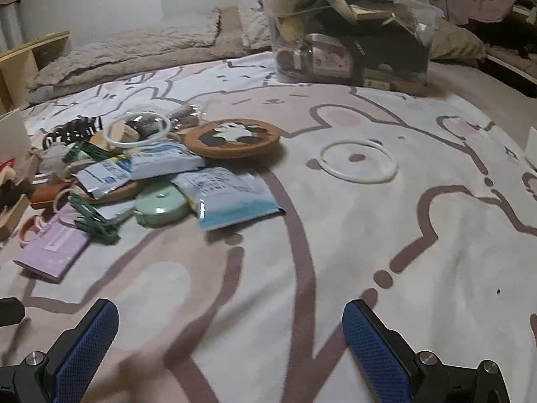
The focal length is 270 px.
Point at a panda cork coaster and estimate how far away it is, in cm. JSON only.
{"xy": [225, 137], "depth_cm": 24.7}
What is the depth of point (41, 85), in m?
0.795
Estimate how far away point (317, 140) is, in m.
0.268
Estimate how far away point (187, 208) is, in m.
0.206
